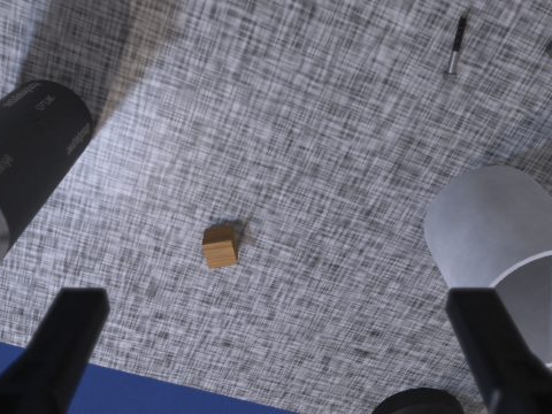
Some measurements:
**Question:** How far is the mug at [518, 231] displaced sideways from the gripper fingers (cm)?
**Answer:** right: 13.4 centimeters

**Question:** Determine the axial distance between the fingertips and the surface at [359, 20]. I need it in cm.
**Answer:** 23.3 centimeters

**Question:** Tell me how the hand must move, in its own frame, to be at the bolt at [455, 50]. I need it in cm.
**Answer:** right: 10.7 centimeters, up: 0.2 centimeters and forward: 23.0 centimeters

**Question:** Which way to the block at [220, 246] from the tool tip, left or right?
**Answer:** left

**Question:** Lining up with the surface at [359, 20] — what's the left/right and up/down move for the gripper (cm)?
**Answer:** right: 4.8 centimeters and up: 1.9 centimeters

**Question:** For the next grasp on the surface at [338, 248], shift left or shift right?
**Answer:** right

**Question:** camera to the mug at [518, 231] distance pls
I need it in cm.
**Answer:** 29.1 centimeters

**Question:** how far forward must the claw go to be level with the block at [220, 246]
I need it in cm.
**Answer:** 21.1 centimeters

